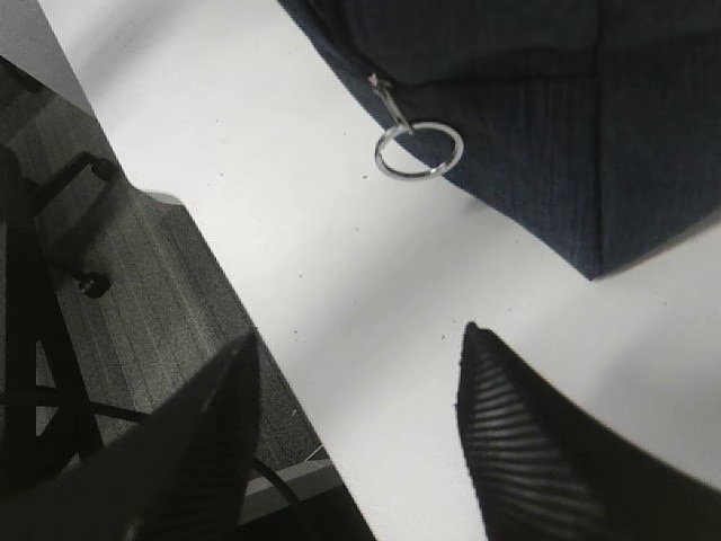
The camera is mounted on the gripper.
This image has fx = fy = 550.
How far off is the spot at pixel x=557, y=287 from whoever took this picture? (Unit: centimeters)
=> 20.8
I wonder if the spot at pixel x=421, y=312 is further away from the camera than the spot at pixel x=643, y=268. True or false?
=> True
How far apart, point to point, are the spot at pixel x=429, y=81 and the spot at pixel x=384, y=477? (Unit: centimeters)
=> 14.5
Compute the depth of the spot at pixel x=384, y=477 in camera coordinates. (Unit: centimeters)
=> 21.1
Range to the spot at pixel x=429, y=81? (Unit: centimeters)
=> 15.6
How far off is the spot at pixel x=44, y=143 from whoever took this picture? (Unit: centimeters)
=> 216.8
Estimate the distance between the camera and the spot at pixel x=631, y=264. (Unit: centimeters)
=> 19.9
